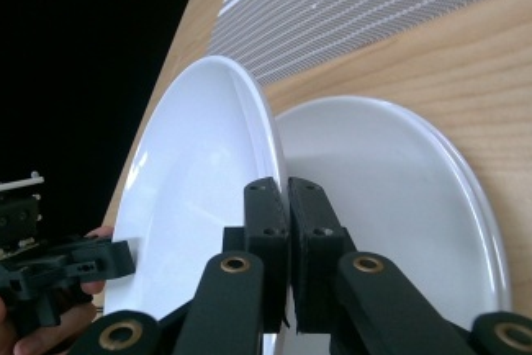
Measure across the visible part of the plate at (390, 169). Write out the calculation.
Real span ~ 12.4 cm
Edge pixels: (313, 100), (510, 306)
Span in pixels = sqrt((510 - 313)**2 + (306 - 100)**2) = 285 px
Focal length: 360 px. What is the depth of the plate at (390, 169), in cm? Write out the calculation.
Depth = focal length * real span / span in pixels = 360 * 12.4 / 285 = 15.7 cm
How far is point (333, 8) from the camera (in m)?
0.259
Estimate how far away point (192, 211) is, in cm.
21.7
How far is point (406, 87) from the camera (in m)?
0.179
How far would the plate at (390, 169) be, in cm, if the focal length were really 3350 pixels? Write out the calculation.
Depth = focal length * real span / span in pixels = 3350 * 12.4 / 285 = 145.8 cm
